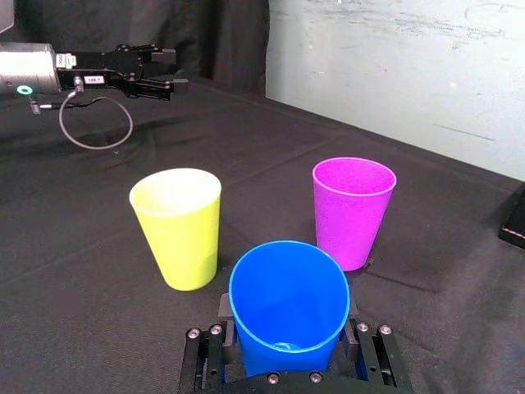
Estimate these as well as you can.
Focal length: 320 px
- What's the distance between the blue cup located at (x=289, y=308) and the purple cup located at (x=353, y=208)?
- roughly 8.6 centimeters
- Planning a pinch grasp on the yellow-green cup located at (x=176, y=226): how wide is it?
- roughly 5.4 centimeters
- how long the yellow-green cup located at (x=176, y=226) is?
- roughly 9.4 centimeters
